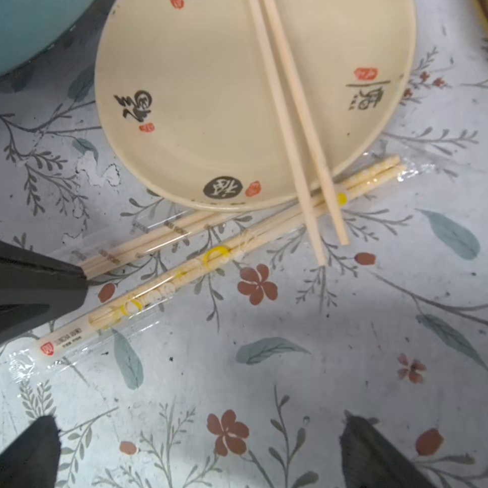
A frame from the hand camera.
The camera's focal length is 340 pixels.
Laterally, the yellow plate at x=183, y=97 lies away from the gripper tips by 0.01 meters left.
According to the wrist camera, the yellow plate at x=183, y=97 sits relative to the claw's center line at 0.07 meters up.
The forward distance from the fingertips along the tool axis to the yellow plate at x=183, y=97 is 0.13 meters.
